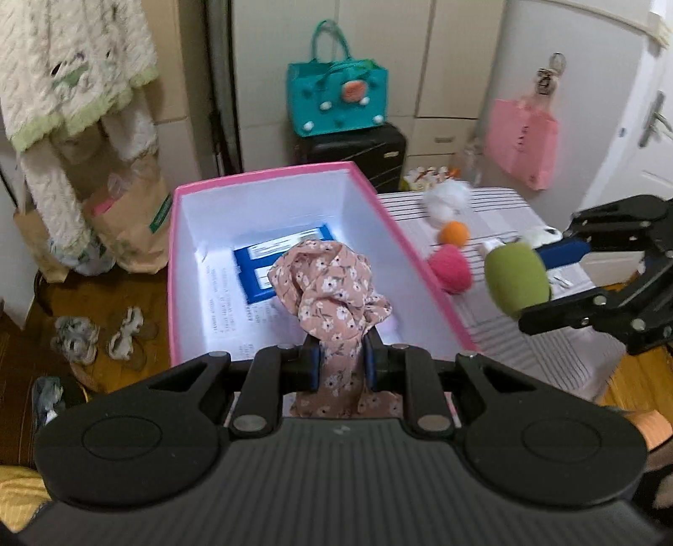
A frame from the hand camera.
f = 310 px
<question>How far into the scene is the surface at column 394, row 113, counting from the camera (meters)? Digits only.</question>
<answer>1.111</answer>
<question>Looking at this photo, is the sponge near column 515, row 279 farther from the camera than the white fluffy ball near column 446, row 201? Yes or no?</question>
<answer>No.</answer>
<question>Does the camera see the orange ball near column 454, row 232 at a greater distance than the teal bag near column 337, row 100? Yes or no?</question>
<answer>No.</answer>
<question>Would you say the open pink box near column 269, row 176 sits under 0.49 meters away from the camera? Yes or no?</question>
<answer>Yes.</answer>
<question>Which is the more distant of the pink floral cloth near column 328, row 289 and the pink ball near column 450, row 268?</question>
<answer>pink ball</answer>
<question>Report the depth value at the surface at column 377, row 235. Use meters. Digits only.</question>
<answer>0.325</answer>
